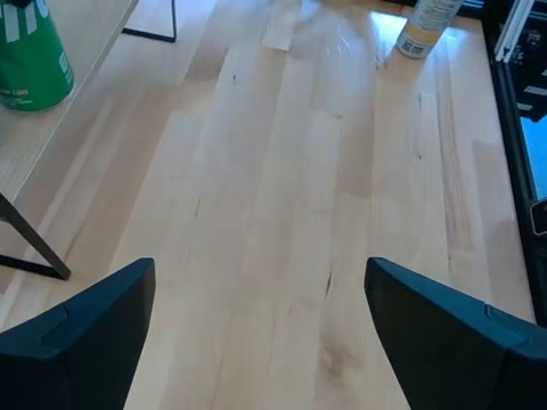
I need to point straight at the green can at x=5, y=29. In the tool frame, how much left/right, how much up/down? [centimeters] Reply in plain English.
Aligning the claw with the green can at x=5, y=29 in the tool frame takes 16 centimeters to the left and 9 centimeters up.
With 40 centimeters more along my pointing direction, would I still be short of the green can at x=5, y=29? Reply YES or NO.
NO.
